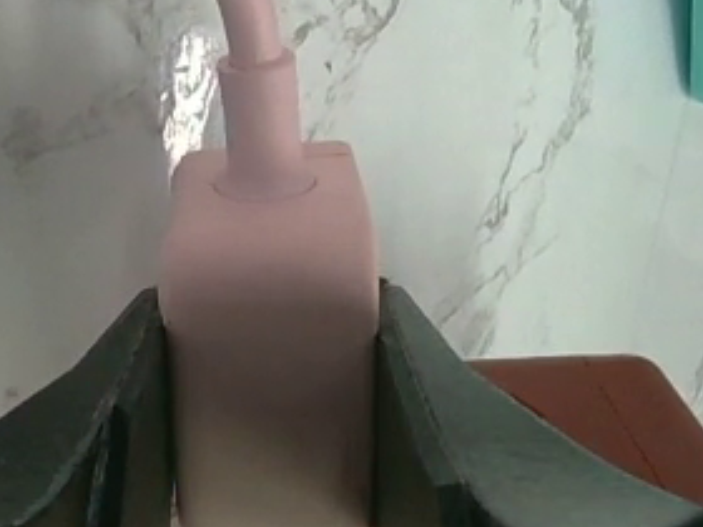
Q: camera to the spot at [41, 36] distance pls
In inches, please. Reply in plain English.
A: From the viewpoint of this photo, the spot at [41, 36] is 5.6 in away.
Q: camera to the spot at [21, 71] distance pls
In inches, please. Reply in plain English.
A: From the viewpoint of this photo, the spot at [21, 71] is 5.6 in away.
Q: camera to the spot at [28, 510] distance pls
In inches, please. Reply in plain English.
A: From the viewpoint of this photo, the spot at [28, 510] is 2.7 in away.
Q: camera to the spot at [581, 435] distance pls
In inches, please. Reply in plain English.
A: From the viewpoint of this photo, the spot at [581, 435] is 6.3 in away.
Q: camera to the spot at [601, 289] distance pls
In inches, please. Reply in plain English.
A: From the viewpoint of this photo, the spot at [601, 289] is 11.2 in away.
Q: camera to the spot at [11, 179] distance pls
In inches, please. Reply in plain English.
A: From the viewpoint of this photo, the spot at [11, 179] is 5.8 in away.
